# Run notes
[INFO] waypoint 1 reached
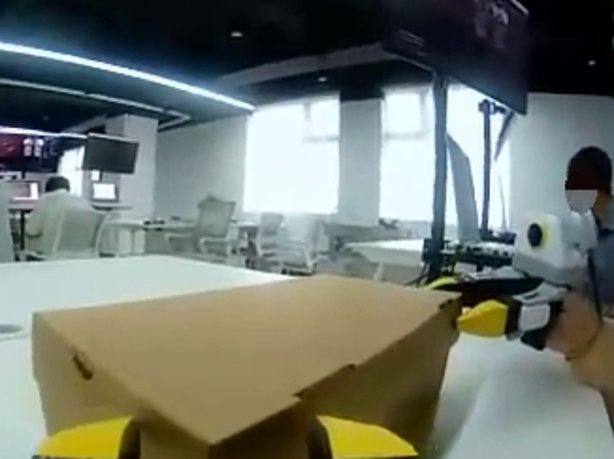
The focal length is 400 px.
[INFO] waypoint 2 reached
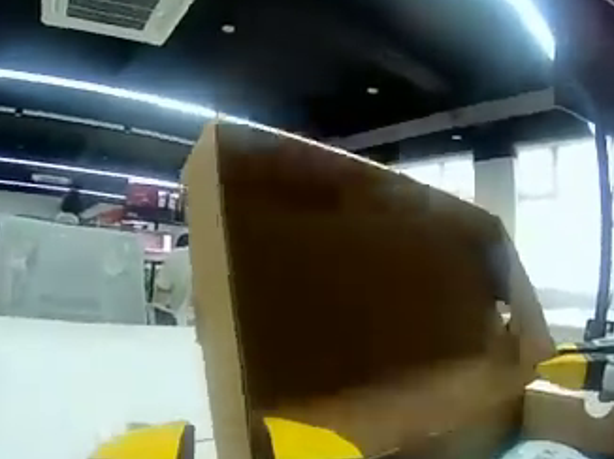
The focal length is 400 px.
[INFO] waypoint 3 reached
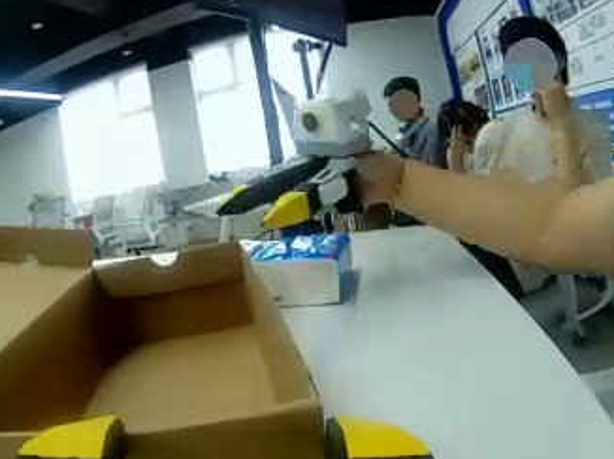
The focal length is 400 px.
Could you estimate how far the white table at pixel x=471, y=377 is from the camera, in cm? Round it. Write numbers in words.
twenty-six centimetres
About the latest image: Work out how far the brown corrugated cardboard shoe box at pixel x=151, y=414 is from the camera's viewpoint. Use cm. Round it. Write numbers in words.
twenty-three centimetres
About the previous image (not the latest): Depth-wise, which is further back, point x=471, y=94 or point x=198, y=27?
point x=471, y=94
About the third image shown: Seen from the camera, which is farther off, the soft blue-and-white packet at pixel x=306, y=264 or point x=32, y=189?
point x=32, y=189
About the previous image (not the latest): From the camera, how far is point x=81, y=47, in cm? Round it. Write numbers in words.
two hundred fifty-four centimetres
